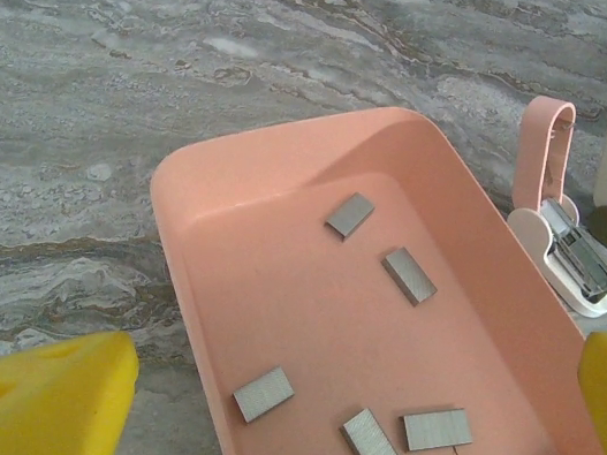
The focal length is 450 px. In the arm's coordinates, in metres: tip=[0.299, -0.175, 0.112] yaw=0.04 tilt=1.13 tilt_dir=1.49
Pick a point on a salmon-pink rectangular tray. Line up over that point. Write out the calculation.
Salmon-pink rectangular tray: at (274, 292)
Where the gripper would land: (296, 437)
Offset right in the picture ≈ -0.014 m
Offset up in the picture ≈ 0.056 m
Picture right, in the arm's axes = (cos(yaw), sin(yaw)) = (cos(0.04), sin(0.04)) = (0.999, 0.040)
Picture up, in the arm's axes = (-sin(yaw), cos(yaw)) = (-0.040, 0.999)
Move = offset right × picture right + offset up × picture up = -0.014 × (0.999, 0.040) + 0.056 × (-0.040, 0.999) = (-0.016, 0.055) m
Target = tip + move = (0.299, -0.175) + (-0.016, 0.055) = (0.283, -0.120) m
Distance to move = √((-0.016)² + 0.055²) = 0.057 m
Lined up already (within 0.02 m)? 0.057 ≥ 0.02, so no
